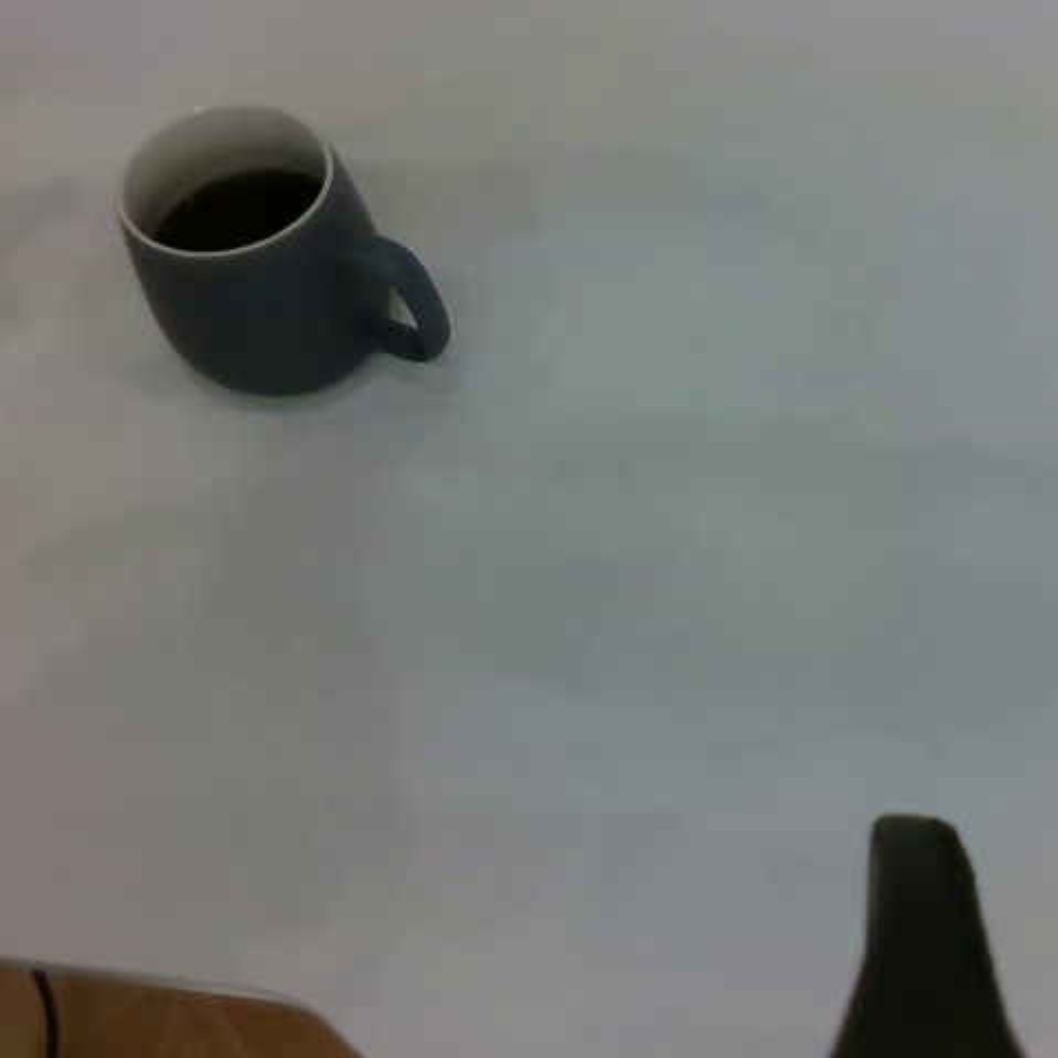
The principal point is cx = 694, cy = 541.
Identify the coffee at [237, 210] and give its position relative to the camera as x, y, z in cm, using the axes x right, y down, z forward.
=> -18.4, -13.3, 54.5
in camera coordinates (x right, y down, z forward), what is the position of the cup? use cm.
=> -16.3, -8.8, 52.2
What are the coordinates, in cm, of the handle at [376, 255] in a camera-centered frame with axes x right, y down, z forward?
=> -12.3, -11.1, 52.4
